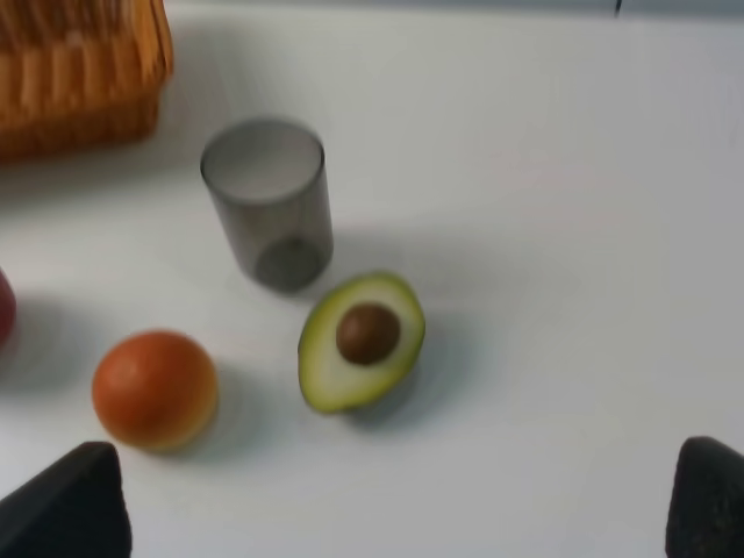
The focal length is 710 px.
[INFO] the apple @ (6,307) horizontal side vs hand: Left
